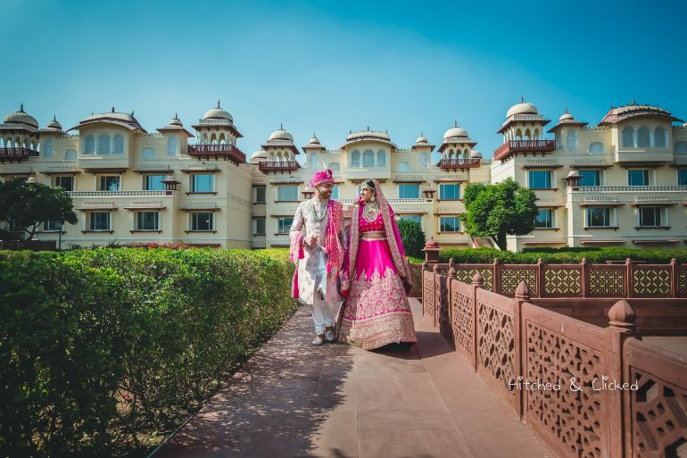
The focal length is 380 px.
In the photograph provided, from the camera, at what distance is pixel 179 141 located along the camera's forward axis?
28547 millimetres

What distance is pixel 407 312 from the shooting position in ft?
15.5

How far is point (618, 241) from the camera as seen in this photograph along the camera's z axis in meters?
25.5

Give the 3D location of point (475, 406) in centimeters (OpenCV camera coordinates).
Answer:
(107, 144, 310)

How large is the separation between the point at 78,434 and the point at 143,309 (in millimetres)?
773

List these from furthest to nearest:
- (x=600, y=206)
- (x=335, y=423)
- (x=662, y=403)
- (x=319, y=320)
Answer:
1. (x=600, y=206)
2. (x=319, y=320)
3. (x=335, y=423)
4. (x=662, y=403)

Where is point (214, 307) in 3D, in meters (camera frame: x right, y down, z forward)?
(-1.23, 0.75, 3.68)

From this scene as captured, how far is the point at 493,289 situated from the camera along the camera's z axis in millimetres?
9992

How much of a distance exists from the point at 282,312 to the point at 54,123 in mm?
37159

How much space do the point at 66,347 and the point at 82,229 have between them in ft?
97.6

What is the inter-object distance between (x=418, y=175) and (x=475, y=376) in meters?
27.3

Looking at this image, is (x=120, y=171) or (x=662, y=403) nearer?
(x=662, y=403)

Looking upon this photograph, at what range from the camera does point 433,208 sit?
28.0 metres

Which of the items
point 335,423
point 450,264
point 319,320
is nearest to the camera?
point 335,423

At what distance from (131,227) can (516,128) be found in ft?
94.7

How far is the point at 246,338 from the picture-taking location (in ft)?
16.5

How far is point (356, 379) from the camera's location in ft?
12.2

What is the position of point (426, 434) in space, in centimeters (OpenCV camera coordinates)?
(57, 140, 262)

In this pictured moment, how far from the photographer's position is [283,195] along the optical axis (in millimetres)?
30719

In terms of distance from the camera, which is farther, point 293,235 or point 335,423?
point 293,235

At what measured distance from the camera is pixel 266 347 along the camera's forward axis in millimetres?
5047

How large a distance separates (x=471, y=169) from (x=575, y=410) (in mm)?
30470

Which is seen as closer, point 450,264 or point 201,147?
point 450,264
